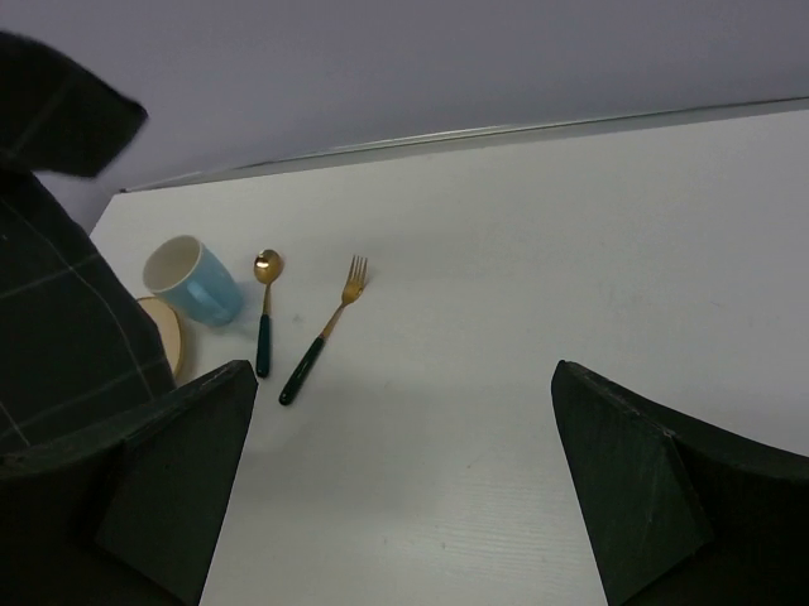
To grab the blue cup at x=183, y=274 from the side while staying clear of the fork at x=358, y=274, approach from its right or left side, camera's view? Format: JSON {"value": "left"}
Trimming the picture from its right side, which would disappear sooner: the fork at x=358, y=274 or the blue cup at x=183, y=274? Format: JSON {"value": "the fork"}
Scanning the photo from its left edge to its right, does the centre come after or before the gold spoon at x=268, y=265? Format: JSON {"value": "after"}
